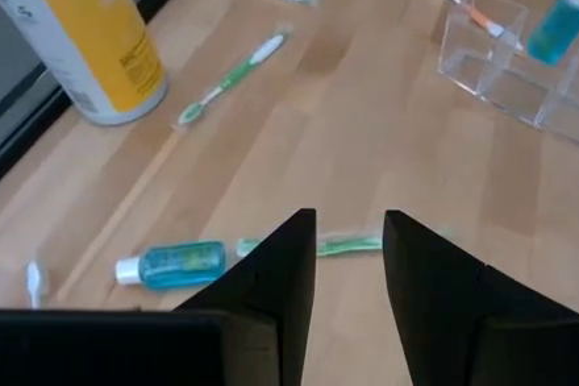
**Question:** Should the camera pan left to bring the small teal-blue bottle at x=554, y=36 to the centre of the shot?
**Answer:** No

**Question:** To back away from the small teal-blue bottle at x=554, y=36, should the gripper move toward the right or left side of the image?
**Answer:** Left

